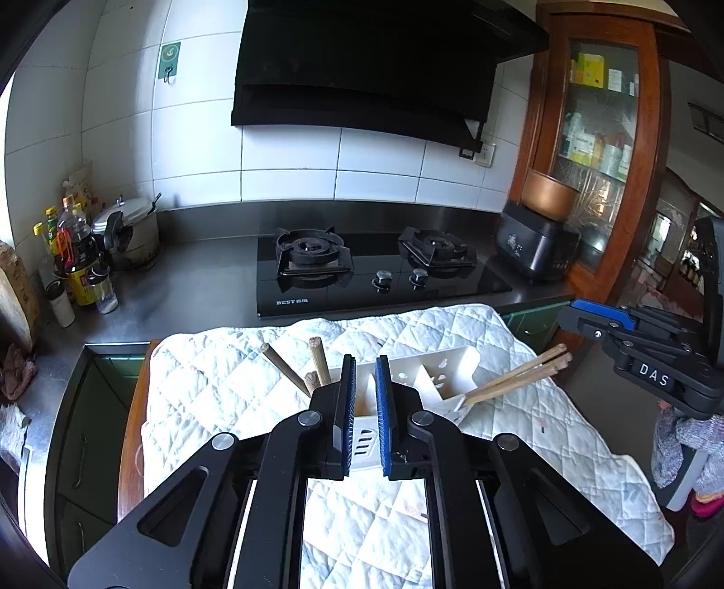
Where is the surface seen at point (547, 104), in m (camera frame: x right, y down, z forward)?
(0.825, -0.851, 0.839)

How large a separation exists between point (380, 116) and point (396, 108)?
65mm

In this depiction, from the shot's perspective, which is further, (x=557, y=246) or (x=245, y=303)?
(x=557, y=246)

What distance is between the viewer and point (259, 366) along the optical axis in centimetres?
42.2

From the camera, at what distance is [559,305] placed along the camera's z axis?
861 mm

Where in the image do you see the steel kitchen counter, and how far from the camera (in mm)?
(204, 272), 671 mm

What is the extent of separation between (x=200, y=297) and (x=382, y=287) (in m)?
0.457

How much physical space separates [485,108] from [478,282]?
679 millimetres

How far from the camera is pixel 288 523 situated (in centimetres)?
3.9

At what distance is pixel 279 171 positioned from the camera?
84.0 cm

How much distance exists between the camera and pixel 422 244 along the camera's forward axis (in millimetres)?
872

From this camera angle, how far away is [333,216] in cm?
96.6

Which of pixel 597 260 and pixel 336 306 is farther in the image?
pixel 597 260

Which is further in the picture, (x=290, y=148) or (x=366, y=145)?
(x=366, y=145)

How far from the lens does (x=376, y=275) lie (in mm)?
719

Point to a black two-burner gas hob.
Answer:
(380,267)

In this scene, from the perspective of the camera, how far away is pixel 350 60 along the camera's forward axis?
2.015 feet

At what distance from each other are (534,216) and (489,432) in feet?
2.529

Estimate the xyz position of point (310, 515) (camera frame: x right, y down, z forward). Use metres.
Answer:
(-0.063, 0.255, 0.241)
